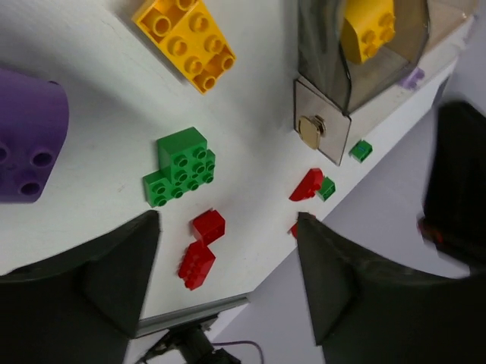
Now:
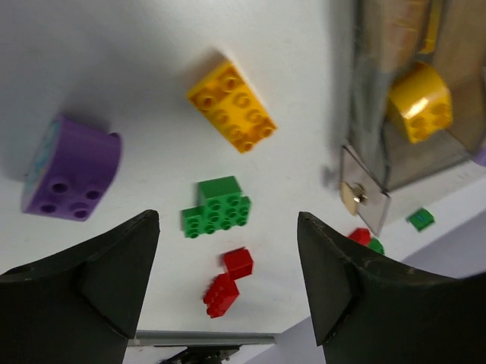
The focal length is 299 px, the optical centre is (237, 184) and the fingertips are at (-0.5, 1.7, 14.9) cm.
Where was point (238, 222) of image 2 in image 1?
[205, 179]
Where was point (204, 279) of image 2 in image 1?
[176, 252]
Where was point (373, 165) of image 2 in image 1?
[333, 88]
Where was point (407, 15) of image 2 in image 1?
out of view
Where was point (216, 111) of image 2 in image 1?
[172, 38]
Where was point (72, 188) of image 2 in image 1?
[13, 153]
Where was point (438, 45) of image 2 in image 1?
out of view
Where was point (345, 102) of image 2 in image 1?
[294, 31]
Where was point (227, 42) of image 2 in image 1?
out of view
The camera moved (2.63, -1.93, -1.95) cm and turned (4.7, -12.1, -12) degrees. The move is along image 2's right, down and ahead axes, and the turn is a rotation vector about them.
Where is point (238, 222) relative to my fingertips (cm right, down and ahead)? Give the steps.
Match in image 1: (205, 179)
Lens distortion: small
Without the rotation = (205, 179) rotated by (-4.7, 12.1, 12) degrees = (267, 204)
Disparity in x = 267 - 238 = 29 px
Pixels from centre = 267 - 237 = 30 px
Depth = (focal length * move right - pixels from centre * move ahead) / disparity = (299 * 2.63 - 30 * (-1.95)) / 29 = (786.37 - (-58.5)) / 29 = 844.87 / 29 = 29.1 cm
Right of the camera = (x - centre x) * depth / focal length = (238 - 237) * 29.1 / 299 = 0.1 cm
Down from the camera = (y - centre y) * depth / focal length = (222 - 184) * 29.1 / 299 = 3.7 cm
From the fingertips = (right, down, depth) - fingertips = (0.1, 3.7, 29.1) - (-0.5, 1.7, 14.9) = (0.6, 2.0, 14.2) cm
Between the fingers? no
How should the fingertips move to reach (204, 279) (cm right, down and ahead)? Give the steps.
Match in image 1: (176, 252)
Lens distortion: small
Without the rotation = (176, 252) rotated by (-4.7, 12.1, 12) degrees = (224, 268)
Disparity in x = 224 - 204 = 20 px
Pixels from centre = 224 - 237 = -13 px
Depth = (focal length * move right - pixels from centre * move ahead) / disparity = (299 * 2.63 - (-13) * (-1.95)) / 20 = (786.37 - 25.35) / 20 = 761.02 / 20 = 38.1 cm
Right of the camera = (x - centre x) * depth / focal length = (204 - 237) * 38.1 / 299 = -4.2 cm
Down from the camera = (y - centre y) * depth / focal length = (279 - 184) * 38.1 / 299 = 12.1 cm
From the fingertips = (right, down, depth) - fingertips = (-4.2, 12.1, 38.1) - (-0.5, 1.7, 14.9) = (-3.7, 10.4, 23.2) cm
Between the fingers? no
